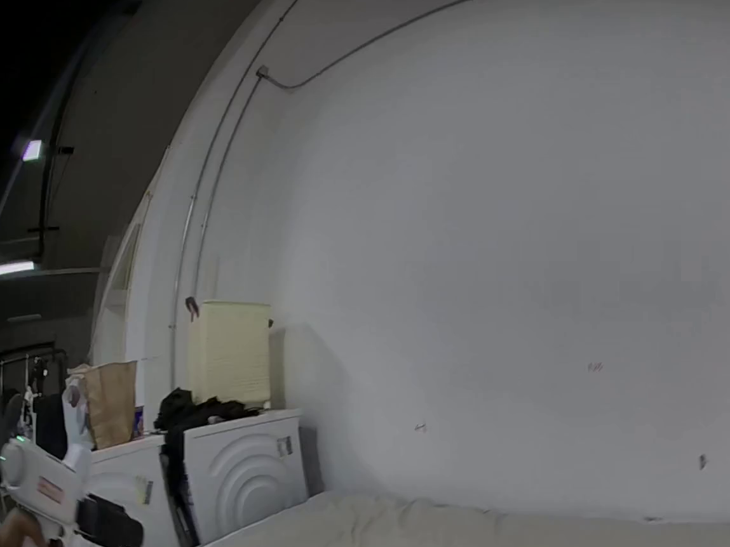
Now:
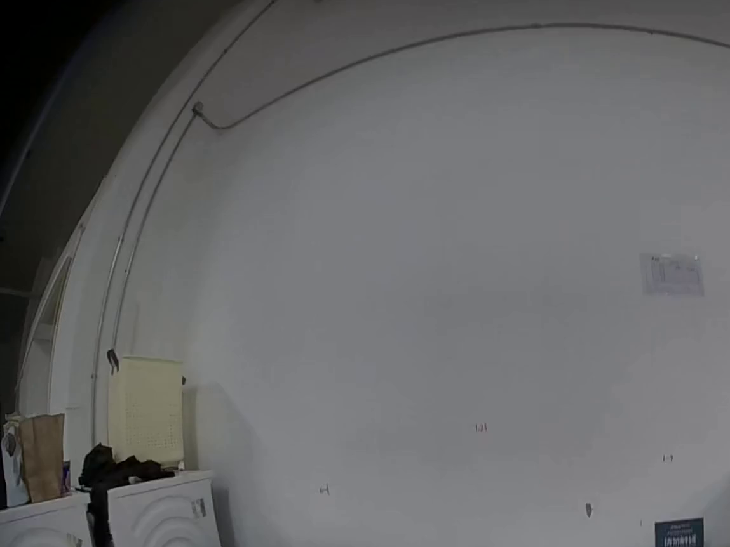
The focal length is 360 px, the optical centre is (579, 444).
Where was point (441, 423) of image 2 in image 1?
[552, 361]
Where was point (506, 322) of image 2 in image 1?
[623, 257]
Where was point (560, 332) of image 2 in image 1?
[682, 271]
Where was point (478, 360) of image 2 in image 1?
[593, 296]
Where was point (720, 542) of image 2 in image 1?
out of view
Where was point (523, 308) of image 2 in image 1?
[642, 244]
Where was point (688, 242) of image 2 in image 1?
out of view
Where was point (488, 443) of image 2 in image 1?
[602, 384]
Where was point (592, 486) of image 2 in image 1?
[708, 437]
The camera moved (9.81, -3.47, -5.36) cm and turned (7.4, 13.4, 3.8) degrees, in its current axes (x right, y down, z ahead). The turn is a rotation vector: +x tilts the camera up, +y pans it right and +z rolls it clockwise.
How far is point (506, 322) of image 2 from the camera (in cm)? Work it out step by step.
Match in image 1: (623, 257)
Lens distortion: too large to triangulate
Depth by eye ≈ 113.4 cm
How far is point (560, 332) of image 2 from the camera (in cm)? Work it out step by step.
Match in image 1: (682, 271)
Lens distortion: too large to triangulate
Depth by eye ≈ 114.5 cm
